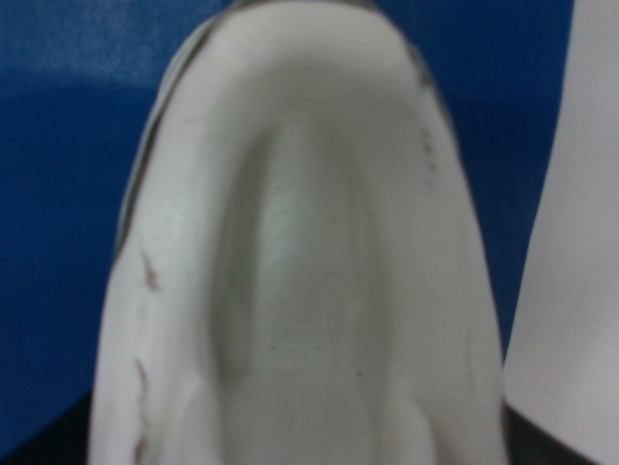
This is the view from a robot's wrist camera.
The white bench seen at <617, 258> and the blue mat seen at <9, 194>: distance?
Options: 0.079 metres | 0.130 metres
0.130 metres
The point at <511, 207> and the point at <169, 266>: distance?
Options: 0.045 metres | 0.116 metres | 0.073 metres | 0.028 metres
0.073 metres
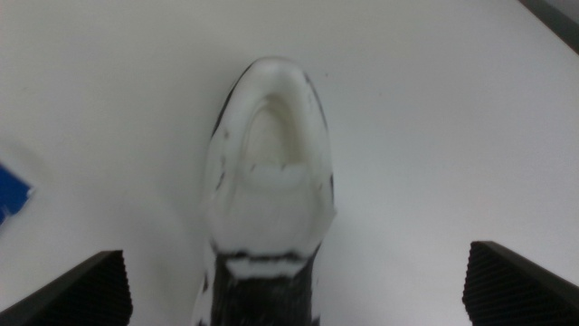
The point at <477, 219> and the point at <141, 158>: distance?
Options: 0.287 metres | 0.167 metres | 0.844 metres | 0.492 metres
0.167 metres
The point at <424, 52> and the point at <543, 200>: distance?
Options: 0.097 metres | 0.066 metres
0.097 metres
